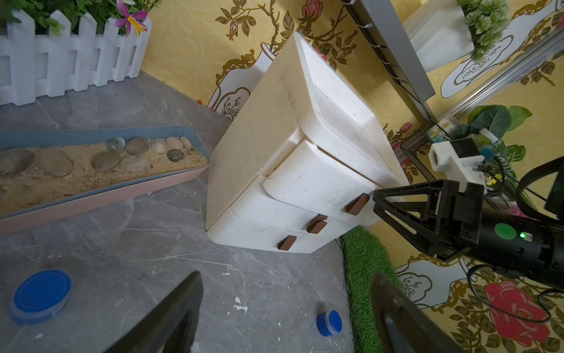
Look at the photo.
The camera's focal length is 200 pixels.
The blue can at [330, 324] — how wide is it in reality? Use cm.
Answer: 4.5 cm
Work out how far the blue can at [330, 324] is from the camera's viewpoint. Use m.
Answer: 0.345 m
